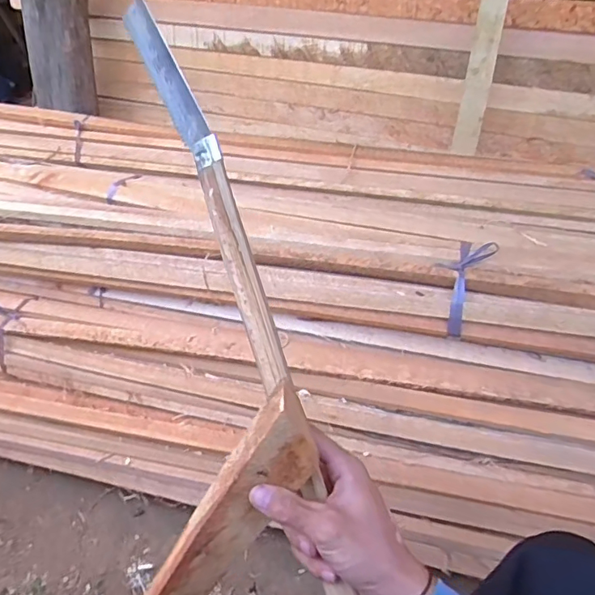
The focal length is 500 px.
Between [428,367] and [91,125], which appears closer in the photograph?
[428,367]

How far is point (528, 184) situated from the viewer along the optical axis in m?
0.87

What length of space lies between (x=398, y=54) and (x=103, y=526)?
3.655 feet

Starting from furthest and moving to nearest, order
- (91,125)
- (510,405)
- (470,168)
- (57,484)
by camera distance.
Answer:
(91,125)
(57,484)
(470,168)
(510,405)

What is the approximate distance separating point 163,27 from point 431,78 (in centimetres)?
70.6

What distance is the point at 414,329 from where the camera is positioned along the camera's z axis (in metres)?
0.79

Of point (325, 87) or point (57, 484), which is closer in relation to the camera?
point (57, 484)

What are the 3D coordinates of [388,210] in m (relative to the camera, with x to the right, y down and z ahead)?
(0.174, -0.168, 0.944)

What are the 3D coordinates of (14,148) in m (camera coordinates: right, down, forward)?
(-0.672, -0.357, 1.196)

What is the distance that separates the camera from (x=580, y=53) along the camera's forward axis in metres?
0.94

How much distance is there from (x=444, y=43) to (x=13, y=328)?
40.60 inches

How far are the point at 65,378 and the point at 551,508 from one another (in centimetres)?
81.9

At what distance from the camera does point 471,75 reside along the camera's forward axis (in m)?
0.93

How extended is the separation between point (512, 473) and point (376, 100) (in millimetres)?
824

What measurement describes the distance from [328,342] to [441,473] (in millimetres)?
270

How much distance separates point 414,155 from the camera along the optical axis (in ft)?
3.09

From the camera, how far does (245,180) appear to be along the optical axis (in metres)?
1.03

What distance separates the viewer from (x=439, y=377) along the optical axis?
754mm

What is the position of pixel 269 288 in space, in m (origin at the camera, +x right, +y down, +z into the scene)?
(-0.046, -0.016, 0.832)

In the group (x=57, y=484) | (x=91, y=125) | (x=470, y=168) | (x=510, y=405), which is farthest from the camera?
(x=91, y=125)

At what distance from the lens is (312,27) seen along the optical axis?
1109mm

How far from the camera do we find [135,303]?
0.99 metres

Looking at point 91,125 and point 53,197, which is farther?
point 91,125
